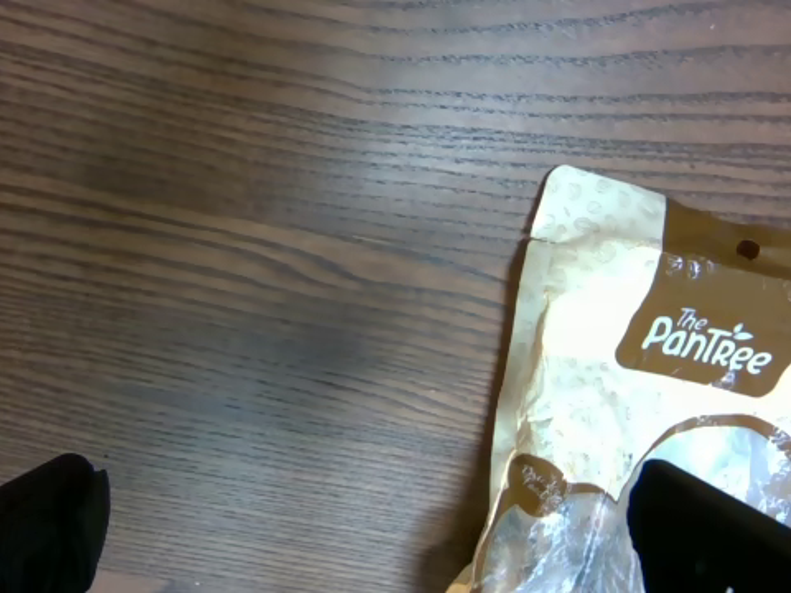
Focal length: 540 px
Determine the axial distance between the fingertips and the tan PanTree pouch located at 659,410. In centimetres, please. 9.2 cm
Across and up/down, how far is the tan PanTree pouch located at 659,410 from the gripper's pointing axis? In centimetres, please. Right by 11.7 cm / down by 5.5 cm
